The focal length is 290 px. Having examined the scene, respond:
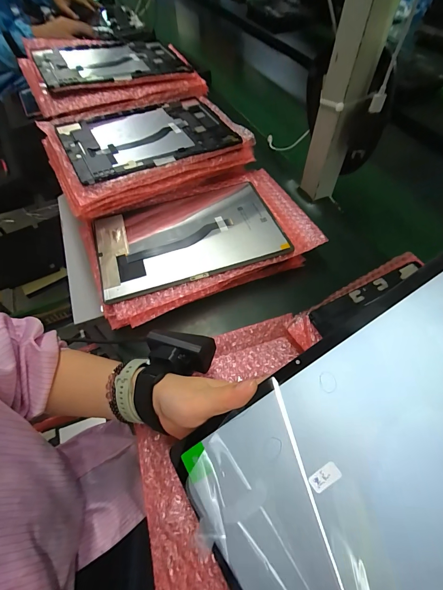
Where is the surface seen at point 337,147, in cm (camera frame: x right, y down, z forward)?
(16.1, -20.5, 40.9)

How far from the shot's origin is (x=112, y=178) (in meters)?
0.396

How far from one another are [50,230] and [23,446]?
3.673ft

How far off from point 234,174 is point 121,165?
179 millimetres

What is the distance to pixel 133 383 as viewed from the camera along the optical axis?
0.284 metres

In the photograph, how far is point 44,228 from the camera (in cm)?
118.5

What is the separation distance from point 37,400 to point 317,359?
0.282 m

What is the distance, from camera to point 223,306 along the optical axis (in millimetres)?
406

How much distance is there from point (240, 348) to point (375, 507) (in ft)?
0.647

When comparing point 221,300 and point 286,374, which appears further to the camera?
point 221,300

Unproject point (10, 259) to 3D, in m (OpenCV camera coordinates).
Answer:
(-0.804, -0.135, 1.122)

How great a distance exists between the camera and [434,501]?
0.164m

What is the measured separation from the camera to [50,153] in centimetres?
46.0

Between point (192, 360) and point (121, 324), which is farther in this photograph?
point (121, 324)

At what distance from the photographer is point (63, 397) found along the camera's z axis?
307mm

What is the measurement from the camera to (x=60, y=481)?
0.989 ft

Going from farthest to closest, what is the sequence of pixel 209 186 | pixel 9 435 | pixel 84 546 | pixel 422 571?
pixel 209 186
pixel 84 546
pixel 9 435
pixel 422 571

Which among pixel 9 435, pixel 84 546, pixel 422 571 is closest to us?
pixel 422 571

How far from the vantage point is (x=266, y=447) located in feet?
0.688

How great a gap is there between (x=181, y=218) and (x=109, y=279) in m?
0.166

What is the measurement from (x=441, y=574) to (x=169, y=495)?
0.207 meters

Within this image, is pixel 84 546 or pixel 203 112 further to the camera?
pixel 203 112

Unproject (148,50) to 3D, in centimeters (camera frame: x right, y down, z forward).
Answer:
(-13.9, -46.4, 55.9)
